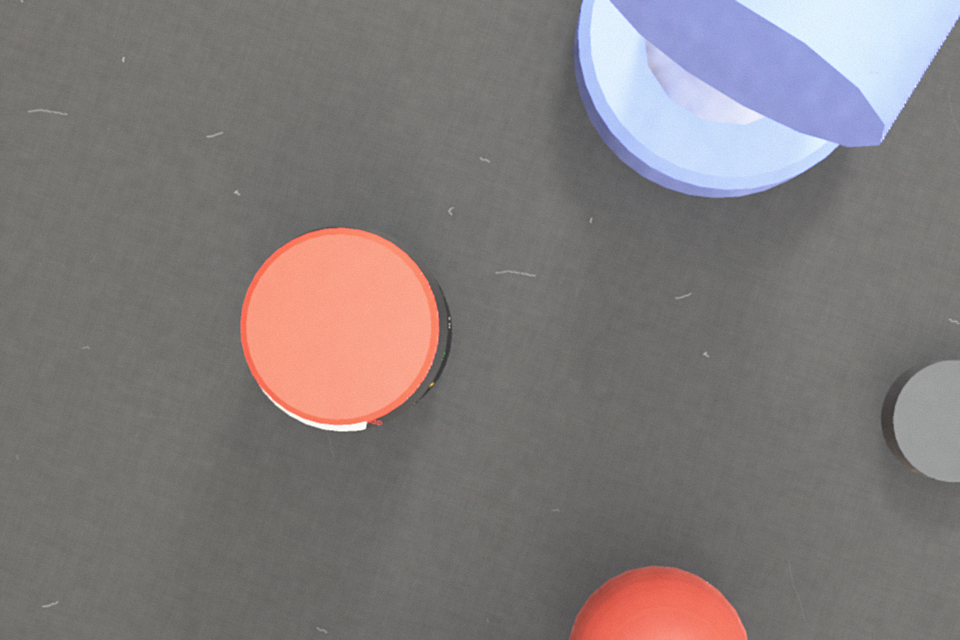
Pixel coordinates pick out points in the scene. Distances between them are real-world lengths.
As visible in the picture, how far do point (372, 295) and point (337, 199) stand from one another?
0.359ft

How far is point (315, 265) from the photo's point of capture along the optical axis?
17.71 inches

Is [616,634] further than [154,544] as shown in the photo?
No

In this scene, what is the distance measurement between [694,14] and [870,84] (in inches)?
1.85

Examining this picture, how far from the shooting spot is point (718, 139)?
515mm

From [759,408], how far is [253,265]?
0.20 meters

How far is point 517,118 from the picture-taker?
551 millimetres

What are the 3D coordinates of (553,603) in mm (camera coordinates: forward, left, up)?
(547, -28, -107)

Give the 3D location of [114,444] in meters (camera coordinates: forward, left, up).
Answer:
(0.548, 0.138, -0.047)

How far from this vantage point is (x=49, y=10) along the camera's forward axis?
55.2 cm

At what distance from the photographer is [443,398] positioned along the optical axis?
0.55 m

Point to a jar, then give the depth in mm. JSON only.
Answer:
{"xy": [345, 328], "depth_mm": 449}

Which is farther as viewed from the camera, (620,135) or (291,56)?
(291,56)

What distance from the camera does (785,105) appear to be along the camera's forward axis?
0.39 meters

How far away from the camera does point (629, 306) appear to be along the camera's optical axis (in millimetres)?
549

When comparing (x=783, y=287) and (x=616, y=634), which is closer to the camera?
(x=616, y=634)

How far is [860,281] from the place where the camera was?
54.9 cm

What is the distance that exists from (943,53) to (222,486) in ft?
1.05
